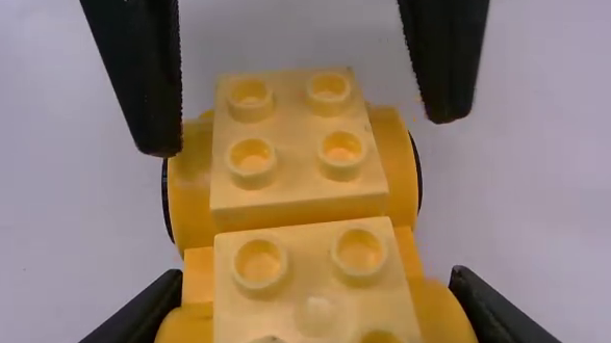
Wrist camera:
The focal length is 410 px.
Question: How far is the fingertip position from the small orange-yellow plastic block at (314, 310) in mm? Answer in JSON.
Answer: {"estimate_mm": 34}

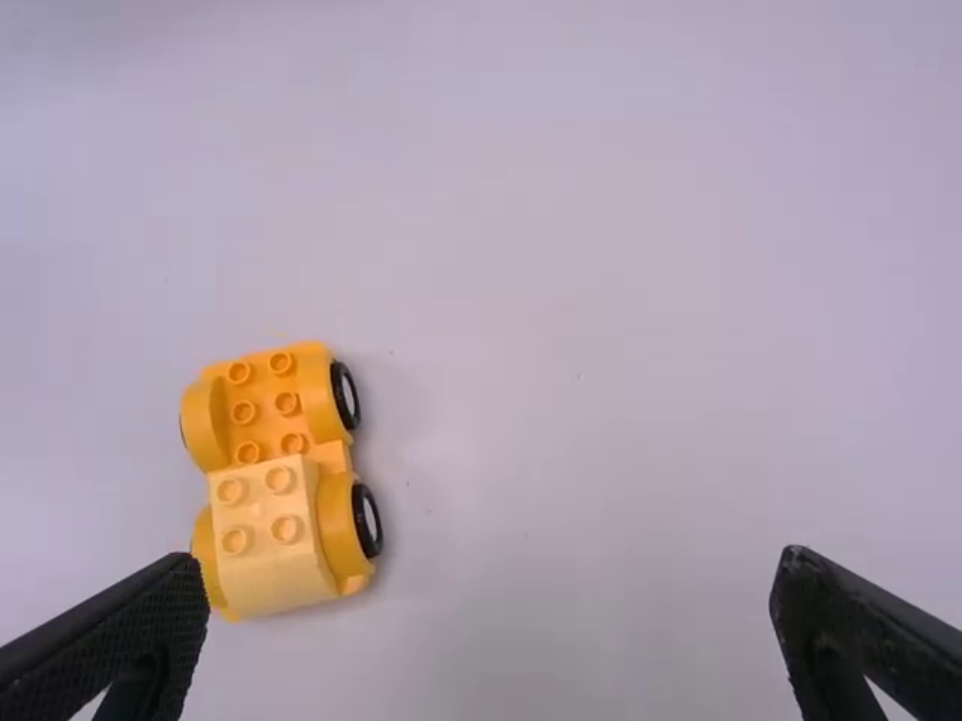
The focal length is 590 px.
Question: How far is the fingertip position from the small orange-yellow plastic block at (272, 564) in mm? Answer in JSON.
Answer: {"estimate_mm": 114}

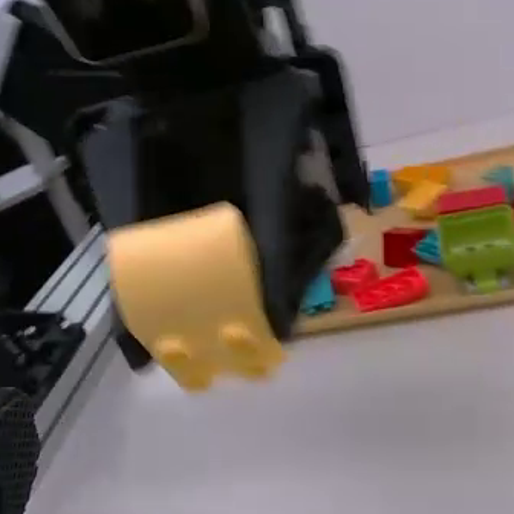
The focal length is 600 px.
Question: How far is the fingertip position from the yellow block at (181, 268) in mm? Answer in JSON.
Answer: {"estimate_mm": 54}

